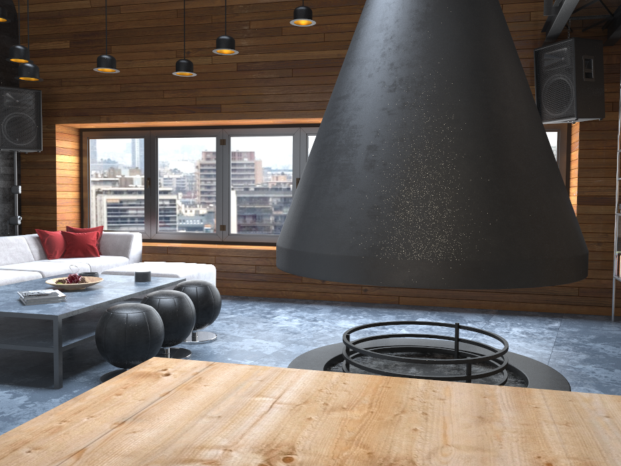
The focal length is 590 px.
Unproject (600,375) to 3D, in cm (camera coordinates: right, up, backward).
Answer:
(185, -91, -376)

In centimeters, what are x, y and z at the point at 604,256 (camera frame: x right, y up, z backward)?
(283, -23, -564)

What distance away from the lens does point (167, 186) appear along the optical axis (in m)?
7.29

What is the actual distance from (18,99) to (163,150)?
166cm

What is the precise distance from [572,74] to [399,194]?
155 inches

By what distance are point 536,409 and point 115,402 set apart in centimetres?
81

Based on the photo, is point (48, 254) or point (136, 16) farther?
point (136, 16)

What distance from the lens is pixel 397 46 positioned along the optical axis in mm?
2026

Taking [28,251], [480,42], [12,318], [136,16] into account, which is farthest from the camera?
[136,16]

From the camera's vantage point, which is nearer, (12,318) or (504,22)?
(504,22)

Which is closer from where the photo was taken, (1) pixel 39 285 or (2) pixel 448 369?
(2) pixel 448 369

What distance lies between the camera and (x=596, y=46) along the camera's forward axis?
5124 millimetres

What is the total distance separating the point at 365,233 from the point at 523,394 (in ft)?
2.57

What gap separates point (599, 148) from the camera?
560cm

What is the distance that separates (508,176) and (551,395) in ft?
2.80

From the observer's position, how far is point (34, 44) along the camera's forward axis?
23.3 ft

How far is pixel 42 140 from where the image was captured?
22.1 feet

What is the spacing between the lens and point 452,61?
6.45 ft

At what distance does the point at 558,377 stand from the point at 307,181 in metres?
1.26

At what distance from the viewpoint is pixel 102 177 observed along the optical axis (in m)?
7.52

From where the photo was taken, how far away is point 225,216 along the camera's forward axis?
710 centimetres

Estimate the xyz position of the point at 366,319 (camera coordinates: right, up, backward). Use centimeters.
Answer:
(51, -79, -543)

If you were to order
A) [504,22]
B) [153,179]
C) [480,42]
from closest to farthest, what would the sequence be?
[480,42]
[504,22]
[153,179]
